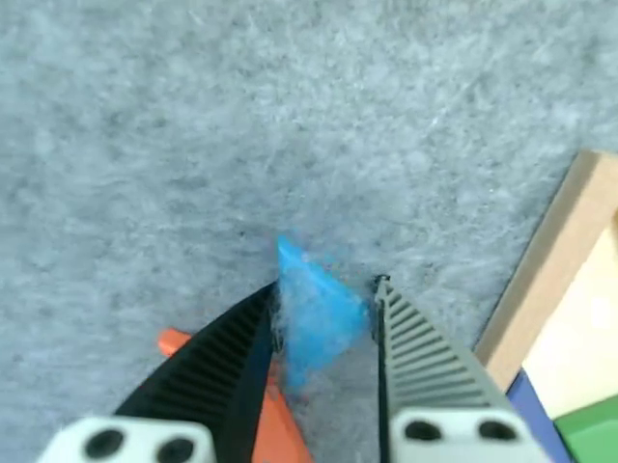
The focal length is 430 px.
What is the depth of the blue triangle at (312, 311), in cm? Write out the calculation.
True size ≈ 2.4 cm
Endpoints: (281, 314), (366, 308)
Apparent size = √((366 - 281)² + (314 - 308)²) = 85 px
Distance from the camera = focal length × true size / apparent size = 430 × 2.4 / 85 = 12.1 cm
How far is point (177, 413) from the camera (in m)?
0.08
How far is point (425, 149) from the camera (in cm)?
10.8
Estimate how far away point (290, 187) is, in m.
0.11
